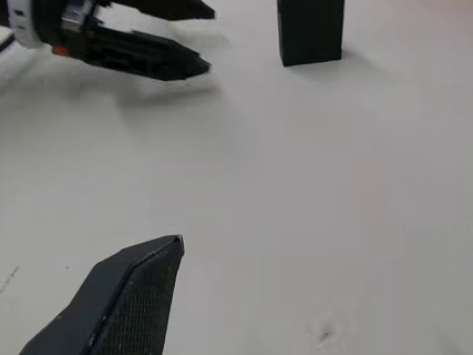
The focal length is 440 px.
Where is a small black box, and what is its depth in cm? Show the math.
Pixel: (310, 2)
Edge pixels: (278, 22), (342, 18)
Span in the image = √((342 - 278)² + (22 - 18)²) = 64 px
Physical span ≈ 4.5 cm
Distance = focal length × physical span / span in the image = 440 × 4.5 / 64 = 30.9 cm
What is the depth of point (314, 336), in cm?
18.0
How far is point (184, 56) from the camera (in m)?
0.28
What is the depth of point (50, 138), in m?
0.27
